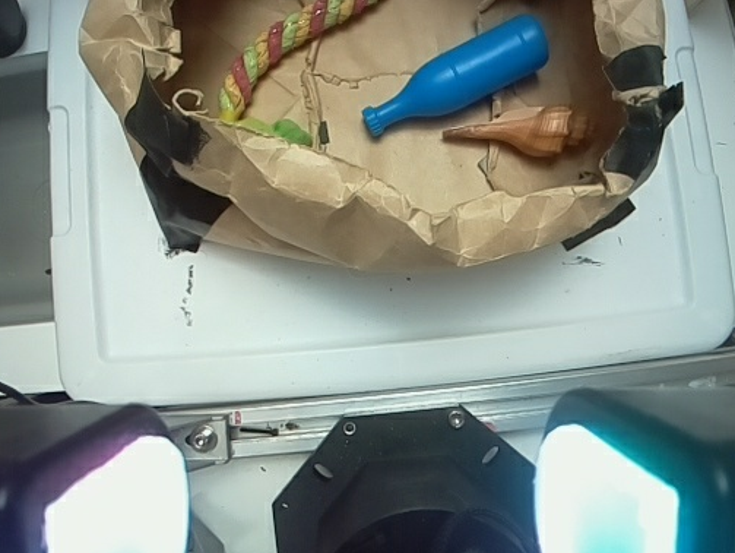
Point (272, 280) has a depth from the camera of 11.1 inches.
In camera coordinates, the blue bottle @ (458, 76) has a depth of 10.6 inches.
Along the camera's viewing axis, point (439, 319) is 11.1 inches out.
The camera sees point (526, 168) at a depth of 11.2 inches.
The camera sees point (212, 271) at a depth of 11.1 inches.
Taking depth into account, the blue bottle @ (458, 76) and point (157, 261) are 8.1 inches apart.
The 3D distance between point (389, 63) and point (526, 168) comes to 4.1 inches.
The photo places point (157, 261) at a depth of 11.0 inches.
